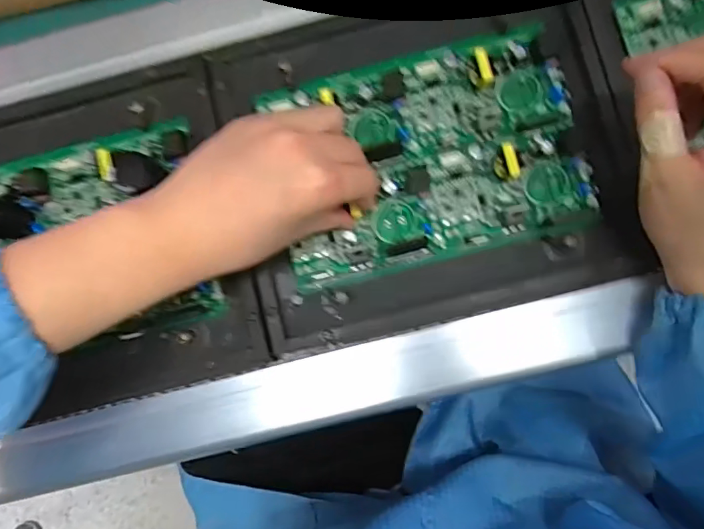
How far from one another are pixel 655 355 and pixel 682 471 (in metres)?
0.084

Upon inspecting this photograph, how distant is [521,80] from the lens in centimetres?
35.0

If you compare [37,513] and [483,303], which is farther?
[37,513]

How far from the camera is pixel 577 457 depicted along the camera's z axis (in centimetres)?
40.5

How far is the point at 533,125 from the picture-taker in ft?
1.133

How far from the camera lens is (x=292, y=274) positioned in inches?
13.68

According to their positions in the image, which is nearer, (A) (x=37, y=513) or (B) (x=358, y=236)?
(B) (x=358, y=236)

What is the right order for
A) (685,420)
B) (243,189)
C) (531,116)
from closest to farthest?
(243,189), (685,420), (531,116)

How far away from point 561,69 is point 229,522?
0.516m

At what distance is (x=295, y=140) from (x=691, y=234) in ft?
0.717

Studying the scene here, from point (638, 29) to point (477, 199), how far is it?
0.555 ft

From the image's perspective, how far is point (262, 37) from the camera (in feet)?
1.195

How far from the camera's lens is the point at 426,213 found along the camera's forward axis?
346 millimetres

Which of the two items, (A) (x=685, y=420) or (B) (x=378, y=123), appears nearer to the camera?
(A) (x=685, y=420)

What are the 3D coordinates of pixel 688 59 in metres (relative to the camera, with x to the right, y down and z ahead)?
(0.170, -0.103, 0.244)

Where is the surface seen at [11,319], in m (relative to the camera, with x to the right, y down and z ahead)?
(-0.150, 0.024, 0.213)

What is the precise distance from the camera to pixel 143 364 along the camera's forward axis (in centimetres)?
35.7

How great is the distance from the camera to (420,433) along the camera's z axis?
45.3cm

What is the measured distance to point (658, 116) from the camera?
25.3 centimetres

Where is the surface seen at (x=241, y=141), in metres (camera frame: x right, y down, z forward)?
(-0.059, -0.065, 0.256)

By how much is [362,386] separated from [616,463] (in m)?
0.344

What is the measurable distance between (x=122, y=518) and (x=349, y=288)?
1.062m

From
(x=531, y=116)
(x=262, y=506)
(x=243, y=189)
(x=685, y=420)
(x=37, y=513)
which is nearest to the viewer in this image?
(x=243, y=189)
